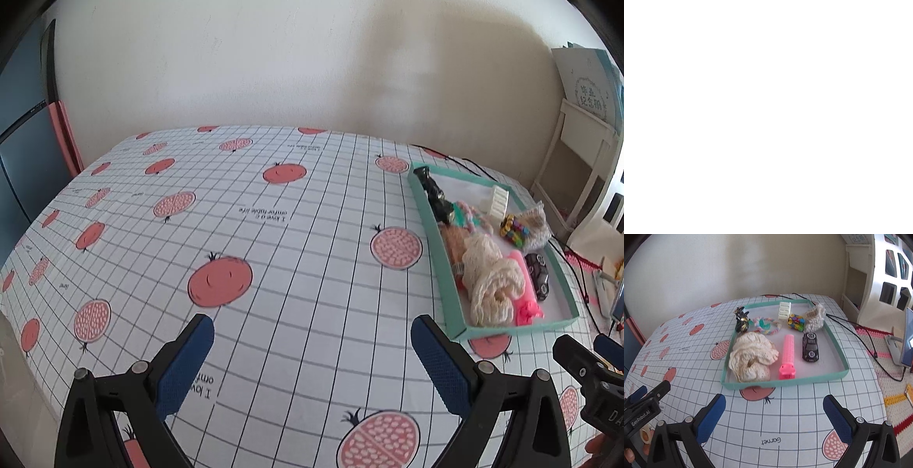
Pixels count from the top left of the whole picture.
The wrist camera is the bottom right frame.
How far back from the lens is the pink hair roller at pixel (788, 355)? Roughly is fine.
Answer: 0.21 m.
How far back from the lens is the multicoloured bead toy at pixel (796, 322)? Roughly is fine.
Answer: 0.28 m.
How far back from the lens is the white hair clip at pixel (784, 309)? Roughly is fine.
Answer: 0.29 m.
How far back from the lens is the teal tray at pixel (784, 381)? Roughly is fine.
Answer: 0.18 m.
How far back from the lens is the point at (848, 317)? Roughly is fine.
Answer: 0.43 m.
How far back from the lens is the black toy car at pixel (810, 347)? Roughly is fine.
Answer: 0.22 m.
